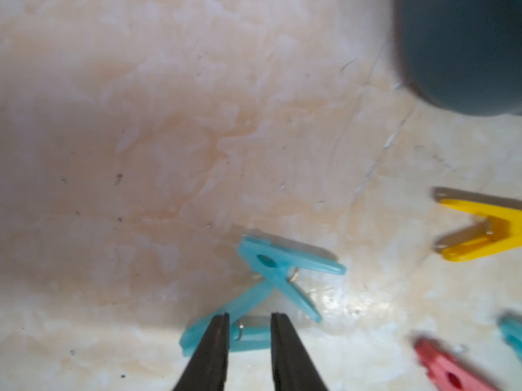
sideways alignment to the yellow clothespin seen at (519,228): 13 cm right.
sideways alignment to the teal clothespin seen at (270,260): 1 cm right.
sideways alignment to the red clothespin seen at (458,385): 11 cm right.
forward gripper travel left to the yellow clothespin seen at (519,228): 3 cm.
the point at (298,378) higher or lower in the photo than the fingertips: Lower.
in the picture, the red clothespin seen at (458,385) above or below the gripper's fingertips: Below.
